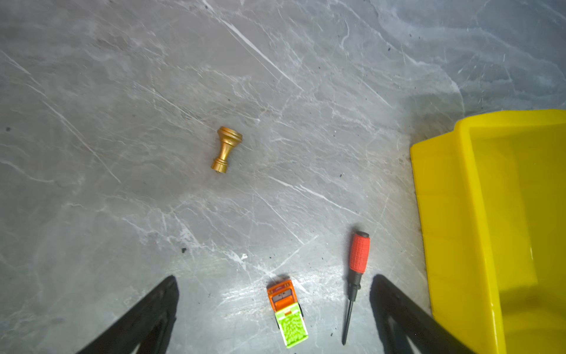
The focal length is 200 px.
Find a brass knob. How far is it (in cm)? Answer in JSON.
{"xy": [230, 138], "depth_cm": 22.7}
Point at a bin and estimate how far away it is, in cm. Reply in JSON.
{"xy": [490, 170], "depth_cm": 28.6}
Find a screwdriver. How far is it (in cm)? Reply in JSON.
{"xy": [360, 244], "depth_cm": 23.3}
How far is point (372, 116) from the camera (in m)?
0.274
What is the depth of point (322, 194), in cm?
25.2
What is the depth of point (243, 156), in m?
0.245
